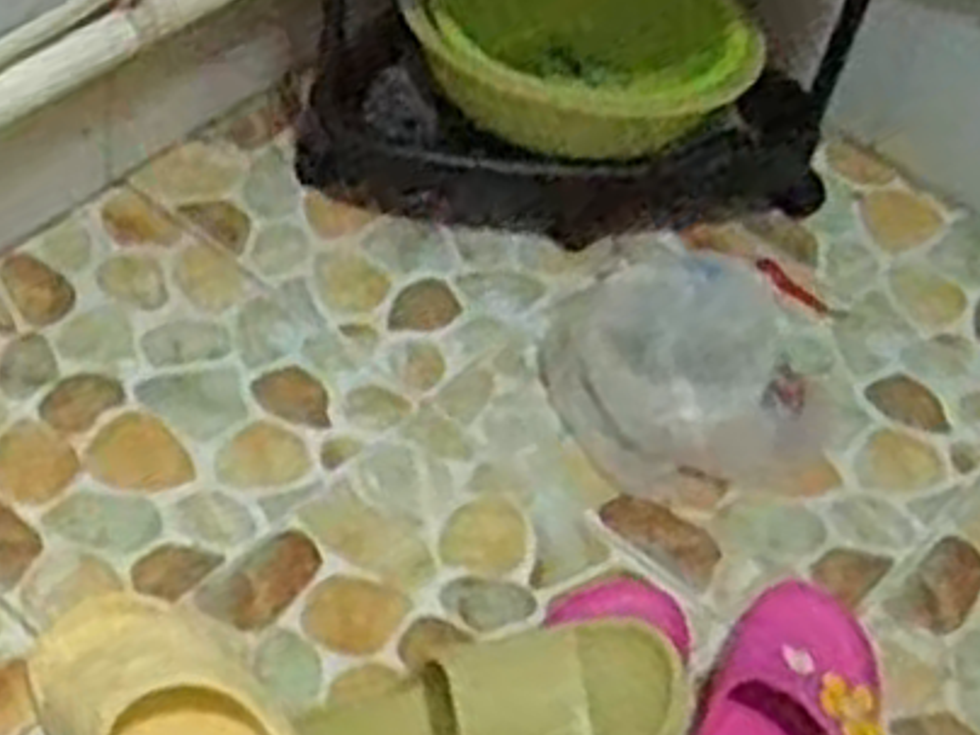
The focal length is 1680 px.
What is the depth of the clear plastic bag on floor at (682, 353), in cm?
114.9
